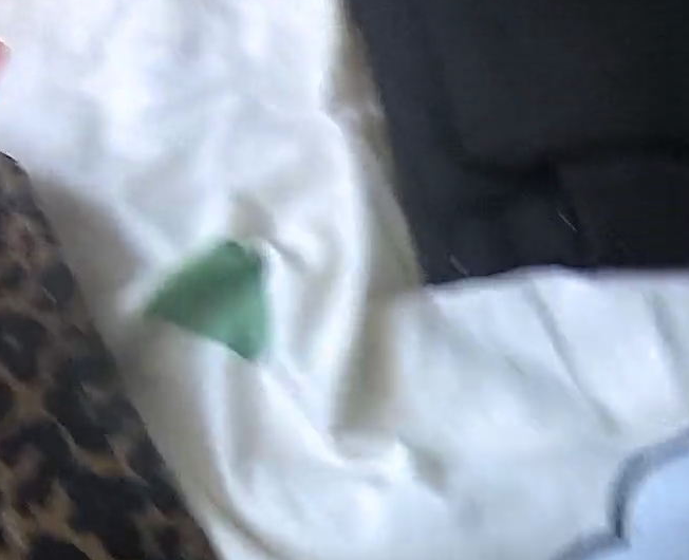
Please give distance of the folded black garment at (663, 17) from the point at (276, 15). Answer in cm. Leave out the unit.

17.8

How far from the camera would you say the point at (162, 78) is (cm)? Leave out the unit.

35.9

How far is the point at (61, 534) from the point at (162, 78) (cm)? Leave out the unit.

21.6

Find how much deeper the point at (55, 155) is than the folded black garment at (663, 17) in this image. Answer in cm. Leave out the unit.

8.4

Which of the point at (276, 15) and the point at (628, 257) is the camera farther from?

point at (276, 15)

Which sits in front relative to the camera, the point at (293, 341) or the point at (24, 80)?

point at (293, 341)

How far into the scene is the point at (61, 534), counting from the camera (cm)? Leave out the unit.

24.1

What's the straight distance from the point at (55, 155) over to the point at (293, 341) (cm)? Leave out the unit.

16.6

